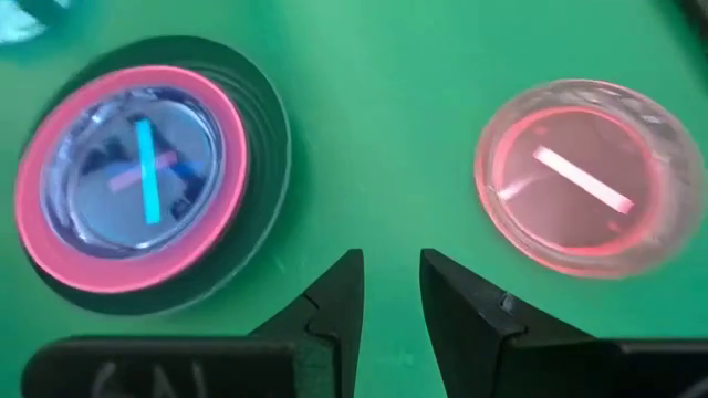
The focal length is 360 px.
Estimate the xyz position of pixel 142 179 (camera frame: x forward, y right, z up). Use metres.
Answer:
(0.296, -0.175, 0.018)

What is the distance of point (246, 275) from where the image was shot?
297mm

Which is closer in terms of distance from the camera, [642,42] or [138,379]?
[138,379]

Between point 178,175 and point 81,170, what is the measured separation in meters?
0.085

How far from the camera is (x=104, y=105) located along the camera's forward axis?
0.306 metres

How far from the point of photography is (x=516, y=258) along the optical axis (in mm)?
274

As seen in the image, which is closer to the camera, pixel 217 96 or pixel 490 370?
pixel 490 370

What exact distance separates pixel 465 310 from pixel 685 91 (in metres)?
0.341

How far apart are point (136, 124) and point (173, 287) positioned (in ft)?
0.480

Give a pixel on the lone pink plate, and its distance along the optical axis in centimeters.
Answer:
[585, 176], 27.9 centimeters

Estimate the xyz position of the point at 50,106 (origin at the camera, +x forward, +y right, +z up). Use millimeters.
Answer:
(315, -268, 84)

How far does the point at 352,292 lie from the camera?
0.254 feet

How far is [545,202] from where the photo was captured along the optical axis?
0.279 m

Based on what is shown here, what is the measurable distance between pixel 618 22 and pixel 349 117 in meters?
0.245

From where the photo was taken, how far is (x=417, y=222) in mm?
290

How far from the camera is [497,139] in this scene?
0.961ft

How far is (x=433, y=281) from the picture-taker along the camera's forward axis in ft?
0.302
